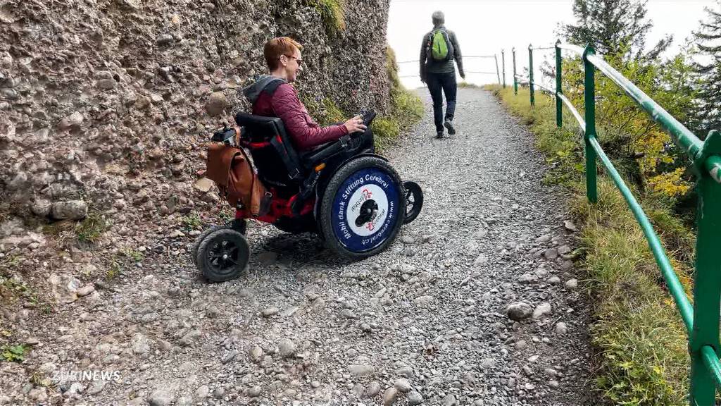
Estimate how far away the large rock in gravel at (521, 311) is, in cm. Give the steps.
Edges: (505, 311), (533, 311)
Actual span ≈ 17.5 cm
Span in the image = 533 - 505 = 28 px
Focal length ≈ 480 px
Depth = focal length * actual span / span in the image = 480 * 17.5 / 28 = 300.0 cm
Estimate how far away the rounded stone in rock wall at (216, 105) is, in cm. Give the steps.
Edges: (216, 92), (216, 116)
Actual span ≈ 24.6 cm
Span in the image = 116 - 92 = 24 px
Depth = focal length * actual span / span in the image = 480 * 24.6 / 24 = 492.0 cm
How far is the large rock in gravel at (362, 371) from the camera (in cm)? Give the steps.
Edges: (347, 370), (374, 370)
Actual span ≈ 15.3 cm
Span in the image = 374 - 347 = 27 px
Depth = focal length * actual span / span in the image = 480 * 15.3 / 27 = 272.0 cm
